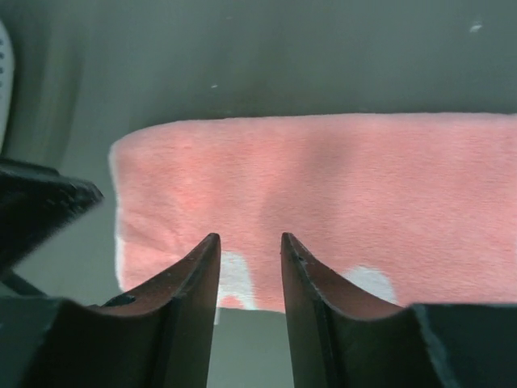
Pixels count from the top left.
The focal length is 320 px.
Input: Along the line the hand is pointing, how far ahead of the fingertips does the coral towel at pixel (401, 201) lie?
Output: around 25 mm
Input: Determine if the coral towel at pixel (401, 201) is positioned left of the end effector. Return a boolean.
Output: false
